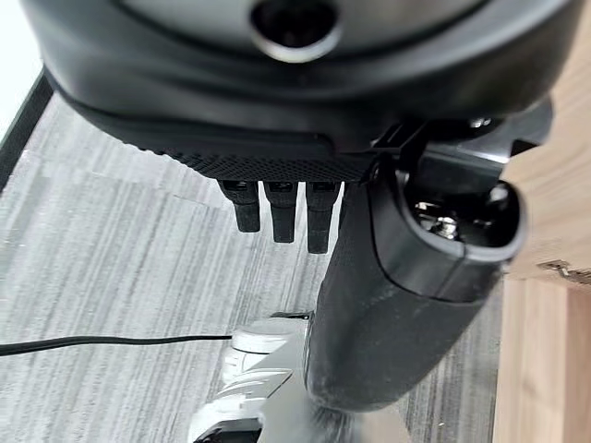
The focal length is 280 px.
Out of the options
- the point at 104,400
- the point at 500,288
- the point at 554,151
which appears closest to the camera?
the point at 554,151

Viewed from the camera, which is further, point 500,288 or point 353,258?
point 500,288

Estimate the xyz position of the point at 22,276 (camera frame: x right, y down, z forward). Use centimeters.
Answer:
(-59.7, 9.4, 58.2)

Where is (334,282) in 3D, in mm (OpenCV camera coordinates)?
(6, 13, 69)

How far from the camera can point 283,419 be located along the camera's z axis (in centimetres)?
13.0

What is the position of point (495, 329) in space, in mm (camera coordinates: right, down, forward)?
(448, 233, 673)

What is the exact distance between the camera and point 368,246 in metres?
0.057

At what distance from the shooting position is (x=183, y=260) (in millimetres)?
628

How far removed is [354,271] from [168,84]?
4.9 centimetres

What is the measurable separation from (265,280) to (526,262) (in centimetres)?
58.5

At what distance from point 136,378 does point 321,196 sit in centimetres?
63.6

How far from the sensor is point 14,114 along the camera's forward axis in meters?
0.594

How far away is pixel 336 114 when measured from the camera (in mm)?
52

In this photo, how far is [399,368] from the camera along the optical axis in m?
0.069

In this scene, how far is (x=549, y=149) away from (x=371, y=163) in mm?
461

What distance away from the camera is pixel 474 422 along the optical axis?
0.619m

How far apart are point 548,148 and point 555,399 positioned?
21.17 inches

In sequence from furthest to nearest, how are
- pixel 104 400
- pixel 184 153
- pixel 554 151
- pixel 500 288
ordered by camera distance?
1. pixel 500 288
2. pixel 104 400
3. pixel 554 151
4. pixel 184 153

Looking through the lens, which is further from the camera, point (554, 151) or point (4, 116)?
point (4, 116)

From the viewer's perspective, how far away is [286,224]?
6.95 inches

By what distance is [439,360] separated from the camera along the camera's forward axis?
68 millimetres

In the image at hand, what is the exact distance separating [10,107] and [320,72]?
86.1cm

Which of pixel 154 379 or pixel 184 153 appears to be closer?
pixel 184 153
